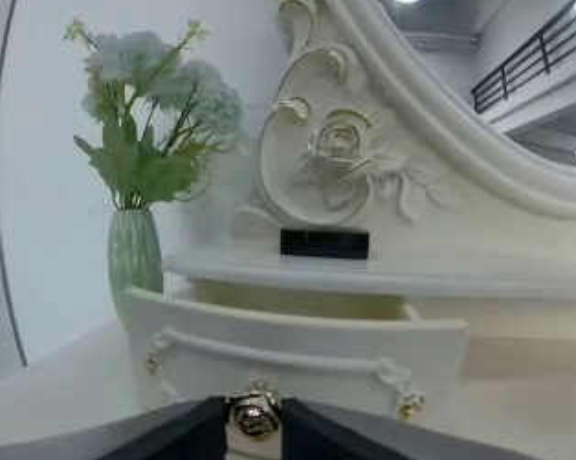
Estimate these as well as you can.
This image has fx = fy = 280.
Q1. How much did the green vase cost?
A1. I can't tell the vase's price from the photo.

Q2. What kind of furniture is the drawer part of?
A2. An ornate white dresser or vanity

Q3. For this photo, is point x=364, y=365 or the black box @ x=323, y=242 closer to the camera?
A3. point x=364, y=365

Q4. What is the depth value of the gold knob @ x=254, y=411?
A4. about 0.093 metres

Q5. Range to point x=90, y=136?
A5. about 0.372 metres

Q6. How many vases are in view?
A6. One

